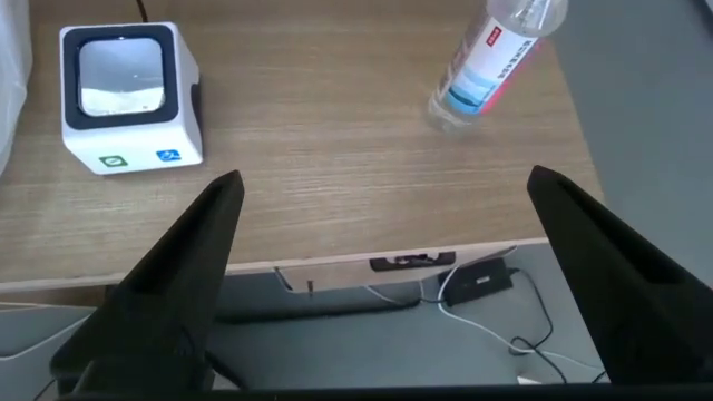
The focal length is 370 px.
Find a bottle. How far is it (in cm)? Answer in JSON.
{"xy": [518, 21], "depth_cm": 25.4}
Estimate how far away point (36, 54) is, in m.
0.38
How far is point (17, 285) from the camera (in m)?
0.31
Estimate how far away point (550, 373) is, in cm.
107.0
